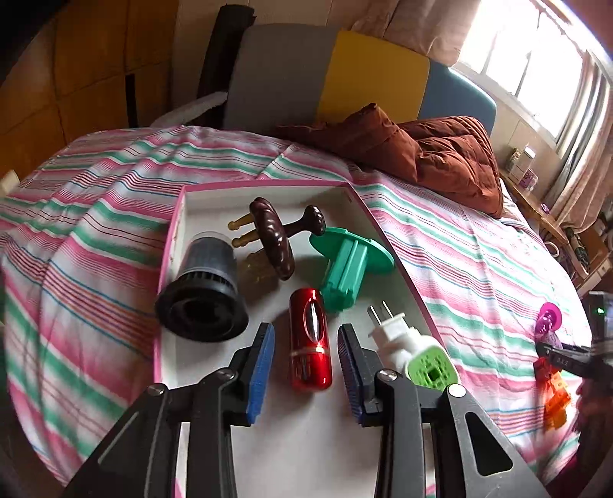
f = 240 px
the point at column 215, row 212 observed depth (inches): 9.2
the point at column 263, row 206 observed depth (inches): 6.2
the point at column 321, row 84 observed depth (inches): 26.9
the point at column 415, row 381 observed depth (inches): 4.5
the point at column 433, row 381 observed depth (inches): 4.6
